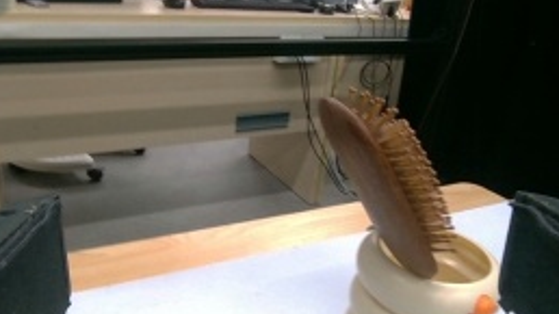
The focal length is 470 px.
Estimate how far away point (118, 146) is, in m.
1.507
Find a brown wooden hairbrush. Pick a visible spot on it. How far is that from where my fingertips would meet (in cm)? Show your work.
Where the fingertips would meet: at (272, 215), depth ≈ 11.4 cm
Brown wooden hairbrush: at (373, 137), depth ≈ 25.4 cm
Ahead = object depth − fingertip depth = 25.4 − 11.4 = 14.0 cm
Right of the fingertips ≈ 6.6 cm
Down from the fingertips ≈ -3.3 cm
Distance = √(ahead² + right² + down²) = √(14.0² + 6.6² + (-3.3)²) = 15.8 cm
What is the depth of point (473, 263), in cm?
34.7
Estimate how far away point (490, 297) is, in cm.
30.2
